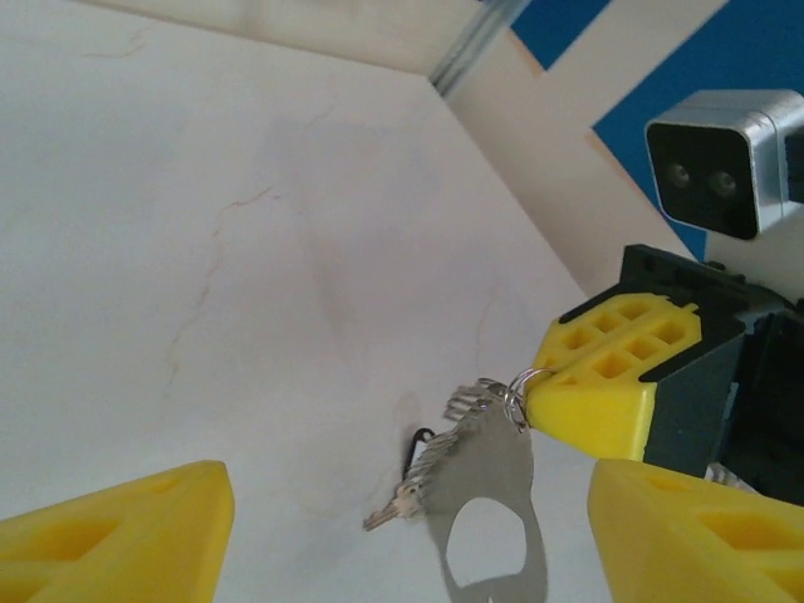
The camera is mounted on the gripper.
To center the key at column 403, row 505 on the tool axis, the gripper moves 0.2cm to the left and 20.4cm down.
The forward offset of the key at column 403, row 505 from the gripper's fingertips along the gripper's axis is 17.7cm.
